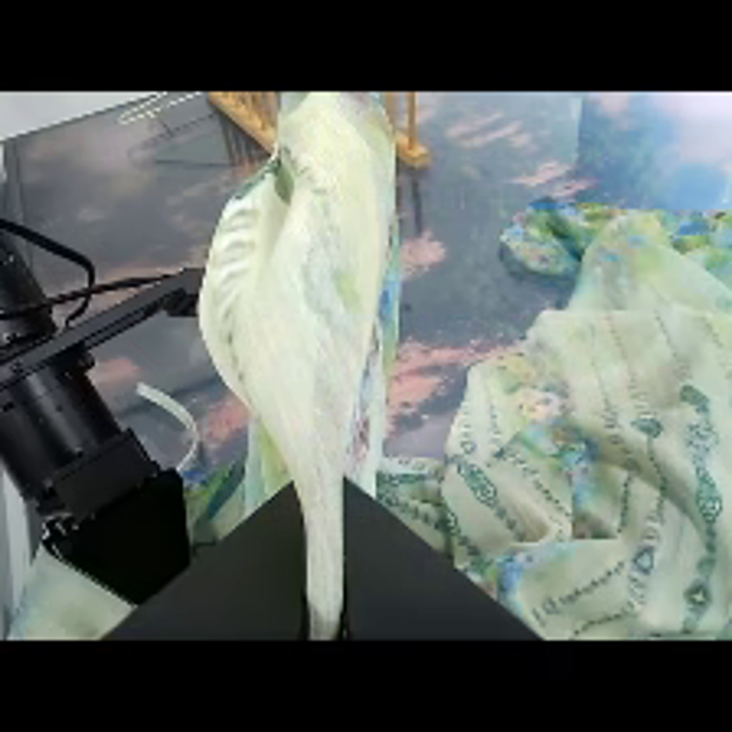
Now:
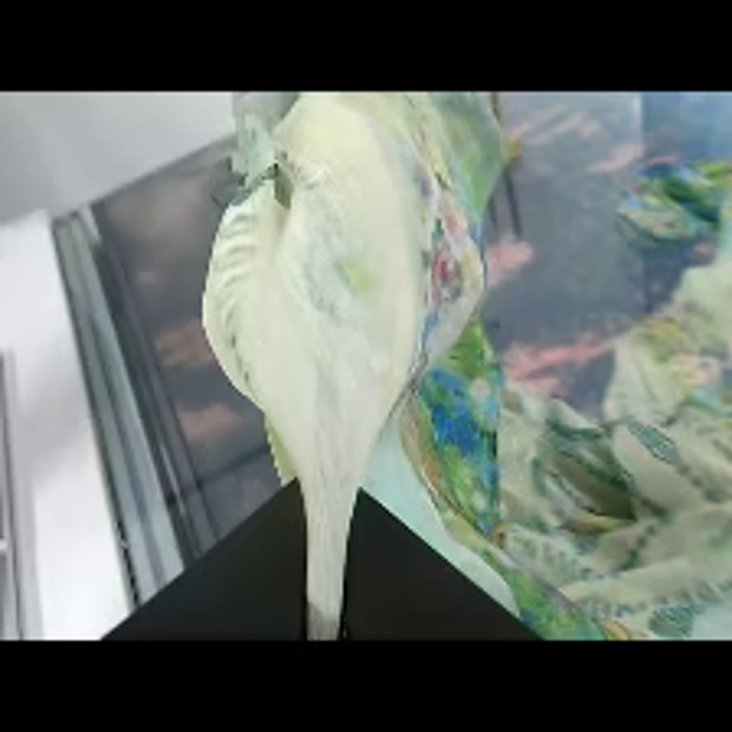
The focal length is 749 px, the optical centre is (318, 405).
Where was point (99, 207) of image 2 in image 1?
[11, 147]
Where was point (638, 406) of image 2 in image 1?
[481, 435]
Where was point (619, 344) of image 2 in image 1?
[472, 374]
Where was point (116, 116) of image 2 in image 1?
out of view
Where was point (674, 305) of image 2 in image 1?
[527, 341]
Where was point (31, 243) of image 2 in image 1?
out of view
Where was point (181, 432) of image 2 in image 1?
hidden
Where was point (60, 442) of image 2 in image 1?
out of view
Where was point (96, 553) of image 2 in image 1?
out of view
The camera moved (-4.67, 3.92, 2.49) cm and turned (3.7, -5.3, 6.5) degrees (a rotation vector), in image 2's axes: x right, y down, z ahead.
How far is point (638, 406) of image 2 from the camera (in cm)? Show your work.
Same point in image 1: (481, 435)
Lens distortion: small
With the camera's turn undone = (481, 435) rotated by (-3.7, 5.3, -6.5) degrees = (561, 462)
Shift in x = 561 − 638 = -77 px
Pixels from centre = 561 − 318 = 243 px
Depth = (focal length × move right − pixels from centre × move ahead) / shift = (749 × (-4.67) − 243 × 2.49) / (-77) = (-3497.83 − 605.07) / (-77) = -4102.9 / (-77) = 53.3 cm
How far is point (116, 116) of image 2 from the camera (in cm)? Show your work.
Same point in image 1: out of view, so can't triangulate
Estimated depth ≈ 103.0 cm
